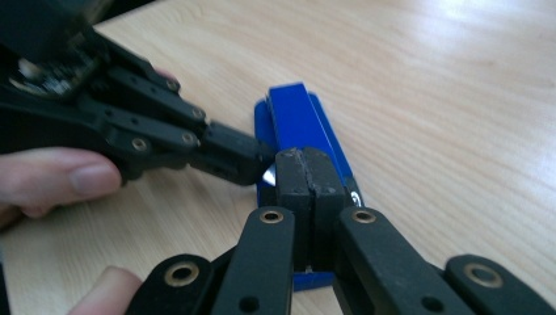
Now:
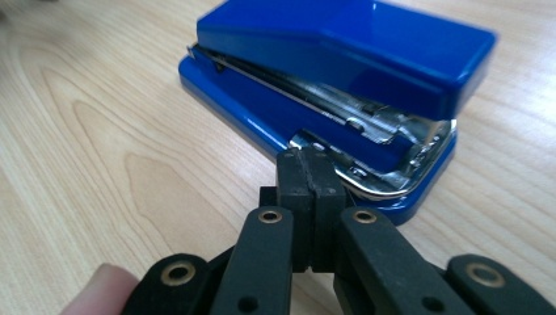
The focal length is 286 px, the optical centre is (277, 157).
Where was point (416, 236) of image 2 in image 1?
hidden
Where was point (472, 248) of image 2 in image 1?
hidden
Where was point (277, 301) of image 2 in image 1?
on the gripper
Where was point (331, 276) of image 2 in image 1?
hidden
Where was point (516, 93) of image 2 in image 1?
[542, 172]
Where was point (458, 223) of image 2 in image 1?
hidden
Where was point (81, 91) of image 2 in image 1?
hidden
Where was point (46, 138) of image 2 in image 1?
hidden
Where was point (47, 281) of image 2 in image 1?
hidden
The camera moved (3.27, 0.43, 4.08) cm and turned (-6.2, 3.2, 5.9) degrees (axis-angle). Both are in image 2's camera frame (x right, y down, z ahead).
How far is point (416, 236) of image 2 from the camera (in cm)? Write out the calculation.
Same point in image 1: hidden, so can't triangulate
Depth ≈ 10.0 cm
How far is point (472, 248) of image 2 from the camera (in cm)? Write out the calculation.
Same point in image 1: hidden, so can't triangulate
Depth ≈ 9.6 cm
